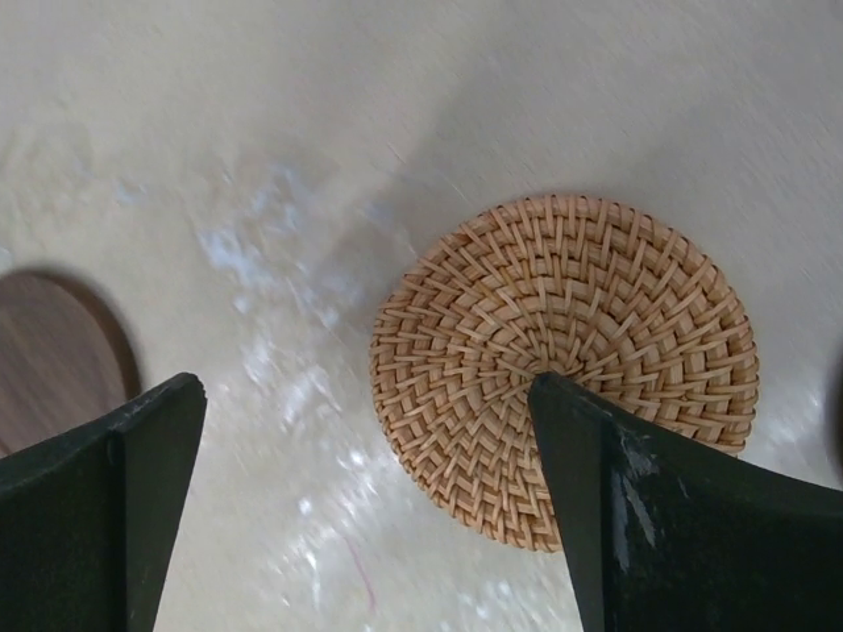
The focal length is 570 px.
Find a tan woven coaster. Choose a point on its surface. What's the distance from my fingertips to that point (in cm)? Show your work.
Where the fingertips would meet: at (366, 384), depth ≈ 15.0 cm
Tan woven coaster: at (565, 289), depth ≈ 14.6 cm
Forward = object depth - fingertip depth = 14.6 - 15.0 = -0.4 cm
Right of the fingertips ≈ 5.1 cm
Down from the fingertips ≈ -2.5 cm
Total distance = sqrt(forward^2 + right^2 + down^2) = sqrt((-0.4)^2 + 5.1^2 + (-2.5)^2) = 5.7 cm
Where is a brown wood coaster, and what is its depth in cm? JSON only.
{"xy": [46, 368], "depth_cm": 21.4}
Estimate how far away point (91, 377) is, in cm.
20.8
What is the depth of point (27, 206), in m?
0.214
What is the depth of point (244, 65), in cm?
17.6
